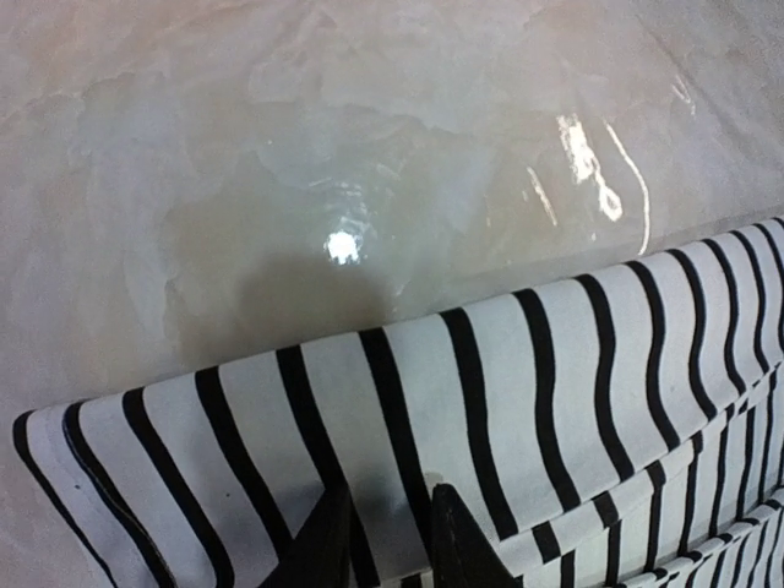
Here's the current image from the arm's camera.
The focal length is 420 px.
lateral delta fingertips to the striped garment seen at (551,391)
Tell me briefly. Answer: About 1.6 inches to the right, I think.
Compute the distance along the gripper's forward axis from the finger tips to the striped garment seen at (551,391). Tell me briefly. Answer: Still 0.5 inches.
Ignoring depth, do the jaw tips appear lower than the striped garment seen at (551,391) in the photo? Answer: Yes.
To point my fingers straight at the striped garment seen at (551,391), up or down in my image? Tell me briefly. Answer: Up from the camera's view.
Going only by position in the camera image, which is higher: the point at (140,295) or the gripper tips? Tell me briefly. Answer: In the camera image, the point at (140,295) appears higher than the gripper tips.
